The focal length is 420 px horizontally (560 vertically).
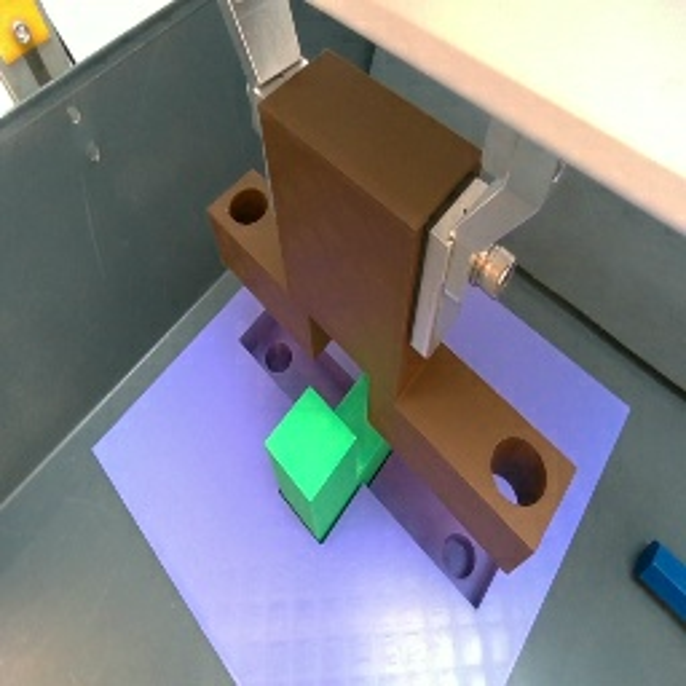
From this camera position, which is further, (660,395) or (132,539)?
(660,395)

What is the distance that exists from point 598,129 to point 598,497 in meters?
0.279

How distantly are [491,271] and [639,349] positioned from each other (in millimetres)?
280

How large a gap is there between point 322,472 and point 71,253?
213mm

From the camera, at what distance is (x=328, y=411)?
194 mm

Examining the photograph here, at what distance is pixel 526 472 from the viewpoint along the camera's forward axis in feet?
0.538

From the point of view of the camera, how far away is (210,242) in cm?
35.0

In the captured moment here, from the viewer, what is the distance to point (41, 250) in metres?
0.262

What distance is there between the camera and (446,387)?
6.39 inches

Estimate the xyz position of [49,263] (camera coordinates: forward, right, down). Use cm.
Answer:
(26.7, -18.4, -3.8)

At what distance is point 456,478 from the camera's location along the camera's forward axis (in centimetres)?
15.2

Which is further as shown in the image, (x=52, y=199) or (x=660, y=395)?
(x=660, y=395)

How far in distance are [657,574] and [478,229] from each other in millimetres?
244

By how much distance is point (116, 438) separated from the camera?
250 mm

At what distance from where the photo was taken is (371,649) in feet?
0.664

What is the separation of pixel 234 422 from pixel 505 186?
7.72 inches

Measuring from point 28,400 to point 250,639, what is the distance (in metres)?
0.201

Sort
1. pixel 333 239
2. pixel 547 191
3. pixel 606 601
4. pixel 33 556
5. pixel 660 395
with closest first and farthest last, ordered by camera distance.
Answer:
pixel 547 191 → pixel 333 239 → pixel 606 601 → pixel 33 556 → pixel 660 395

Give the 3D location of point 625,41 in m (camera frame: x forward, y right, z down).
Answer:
(0.061, 0.043, -0.033)

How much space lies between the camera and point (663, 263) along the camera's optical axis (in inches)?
11.69

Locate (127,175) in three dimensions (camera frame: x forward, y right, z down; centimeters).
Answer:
(28.6, -14.4, -8.7)

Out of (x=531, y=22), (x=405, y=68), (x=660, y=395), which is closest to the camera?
(x=531, y=22)
